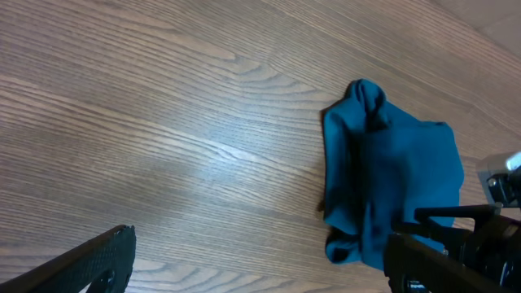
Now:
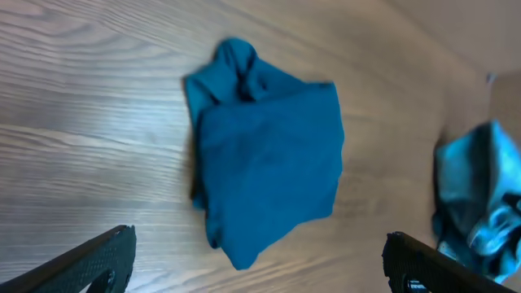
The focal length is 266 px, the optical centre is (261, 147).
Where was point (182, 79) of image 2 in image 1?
[321, 112]
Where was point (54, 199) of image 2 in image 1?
[221, 200]
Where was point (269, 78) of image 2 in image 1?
[393, 115]
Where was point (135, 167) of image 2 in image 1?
[279, 182]
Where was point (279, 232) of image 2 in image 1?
hidden
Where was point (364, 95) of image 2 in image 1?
[474, 137]
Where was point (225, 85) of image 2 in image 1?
[356, 119]
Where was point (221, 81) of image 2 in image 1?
[354, 116]
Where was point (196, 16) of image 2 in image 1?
[335, 61]
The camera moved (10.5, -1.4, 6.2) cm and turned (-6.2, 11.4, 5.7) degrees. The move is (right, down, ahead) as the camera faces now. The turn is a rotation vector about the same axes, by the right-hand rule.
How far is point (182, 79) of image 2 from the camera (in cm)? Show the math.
Match in image 1: (321, 112)
Lens distortion: small
Without the rotation = (321, 112) rotated by (6.2, -11.4, -5.7) degrees = (263, 80)
Disparity in x = 263 - 182 = 81 px
Pixels from centre = 263 - 261 = 2 px
Depth = (focal length * move right - pixels from centre * move ahead) / disparity = (266 * 10.5 - 2 * 6.2) / 81 = (2793 - 12.4) / 81 = 2780.6 / 81 = 34.3 cm
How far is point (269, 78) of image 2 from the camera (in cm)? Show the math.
Match in image 1: (393, 115)
Lens distortion: small
Without the rotation = (393, 115) rotated by (6.2, -11.4, -5.7) degrees = (329, 79)
Disparity in x = 329 - 269 = 60 px
Pixels from centre = 329 - 261 = 68 px
Depth = (focal length * move right - pixels from centre * move ahead) / disparity = (266 * 10.5 - 68 * 6.2) / 60 = (2793 - 421.6) / 60 = 2371.4 / 60 = 39.5 cm
